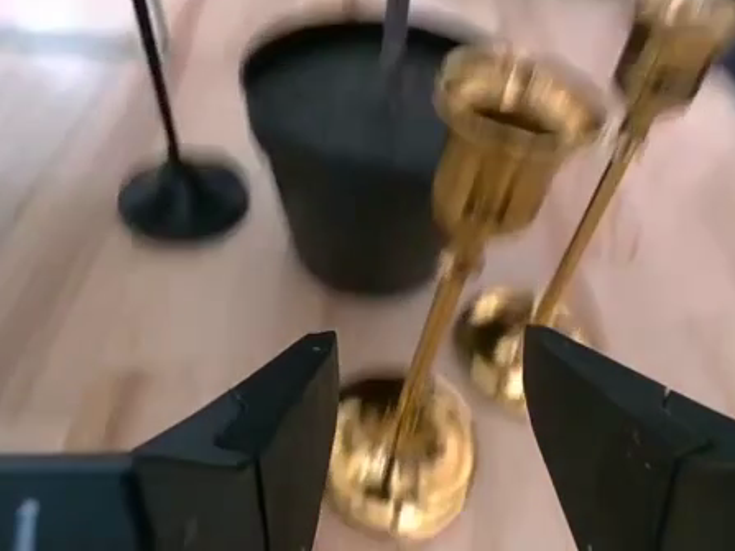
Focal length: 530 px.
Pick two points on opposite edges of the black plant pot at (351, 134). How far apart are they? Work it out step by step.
Actual size ≈ 12.8 cm
Edge pixels: (331, 287), (352, 21)
Size in pixels = √((352 - 331)² + (287 - 21)²) = 267 px
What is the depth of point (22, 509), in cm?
3.5
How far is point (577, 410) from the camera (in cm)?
8.0
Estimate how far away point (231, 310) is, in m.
0.252
